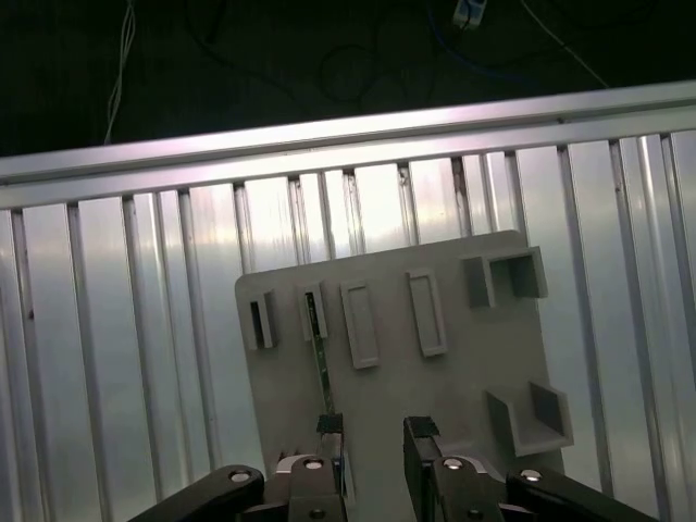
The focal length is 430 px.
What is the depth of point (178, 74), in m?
1.10
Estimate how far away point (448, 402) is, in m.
0.30
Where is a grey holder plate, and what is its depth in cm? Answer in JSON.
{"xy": [431, 332], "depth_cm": 29.2}
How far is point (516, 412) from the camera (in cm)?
29.9
